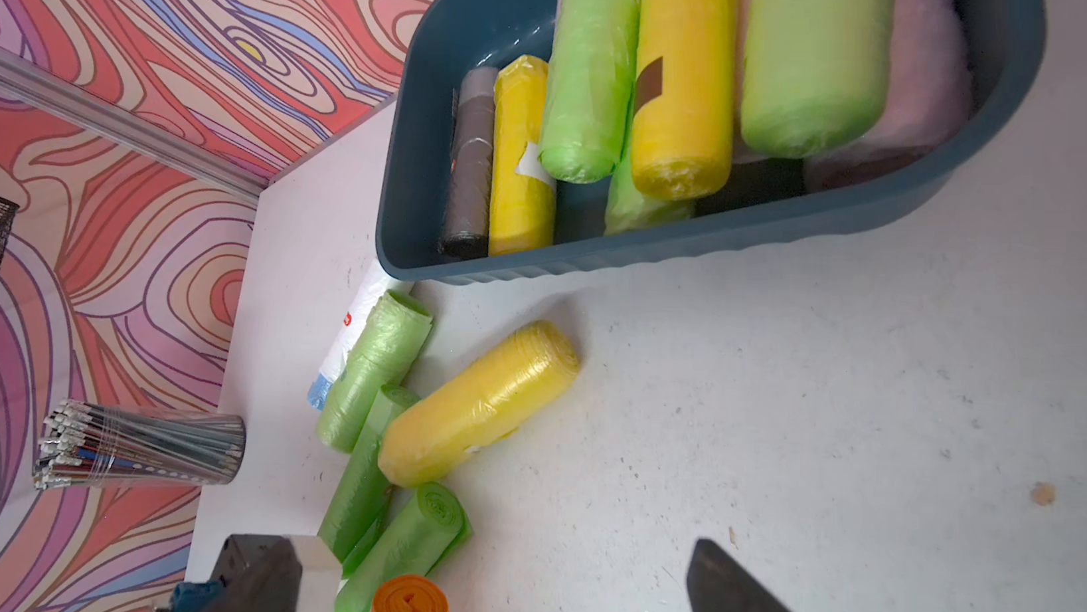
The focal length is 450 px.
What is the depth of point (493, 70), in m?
0.383
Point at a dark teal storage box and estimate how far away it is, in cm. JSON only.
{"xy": [489, 21], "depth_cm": 39.8}
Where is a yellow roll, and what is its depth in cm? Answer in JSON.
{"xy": [528, 370], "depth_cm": 27.9}
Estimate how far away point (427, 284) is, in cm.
42.6
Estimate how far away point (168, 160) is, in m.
0.702
